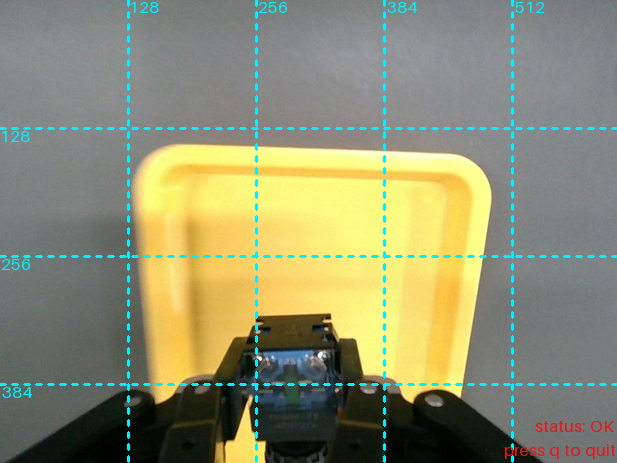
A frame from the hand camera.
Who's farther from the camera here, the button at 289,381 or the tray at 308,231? The tray.
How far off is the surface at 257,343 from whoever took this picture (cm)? 14.1cm.
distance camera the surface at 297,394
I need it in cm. 13.5cm.
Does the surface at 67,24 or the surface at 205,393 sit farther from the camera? The surface at 67,24.
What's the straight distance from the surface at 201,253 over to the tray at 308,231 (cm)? 9.3cm.
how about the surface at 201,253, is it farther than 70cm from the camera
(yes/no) No.
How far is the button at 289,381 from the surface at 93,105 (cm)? 26.9cm.
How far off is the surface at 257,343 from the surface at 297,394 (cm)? 2.3cm.
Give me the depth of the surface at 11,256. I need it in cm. 31.5cm.
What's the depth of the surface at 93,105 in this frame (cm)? 28.6cm.
